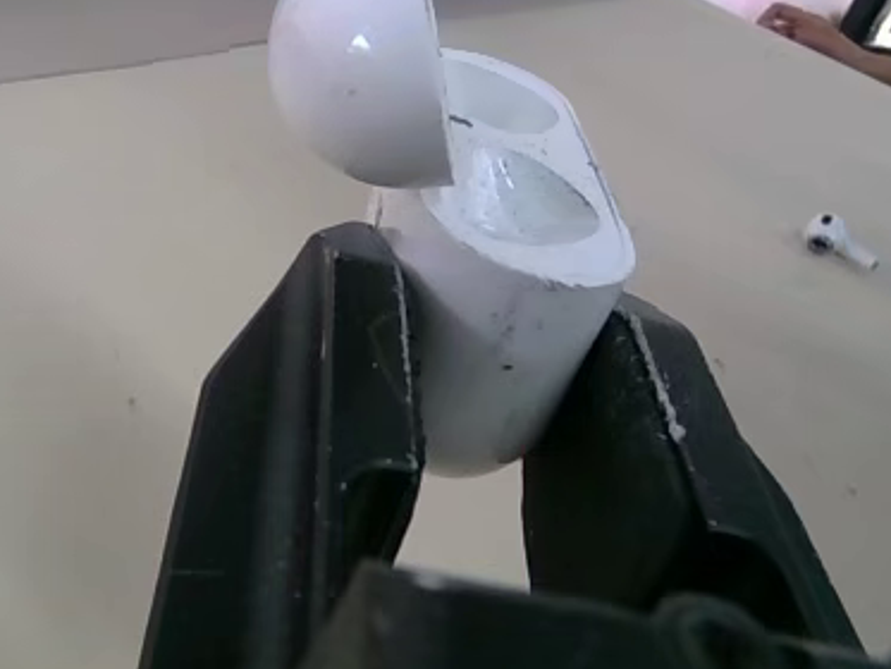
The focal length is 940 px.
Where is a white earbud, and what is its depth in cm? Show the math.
Location: (825, 235)
Edges: (811, 220), (855, 264)
Span in pixels = √((855 - 811)² + (264 - 220)²) = 62 px
True span ≈ 2.6 cm
Depth = focal length × true span / span in pixels = 940 × 2.6 / 62 = 39.4 cm
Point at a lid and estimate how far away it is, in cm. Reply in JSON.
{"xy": [359, 72], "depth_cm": 6.6}
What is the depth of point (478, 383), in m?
0.076
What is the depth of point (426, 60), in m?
0.066
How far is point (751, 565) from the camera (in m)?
0.063
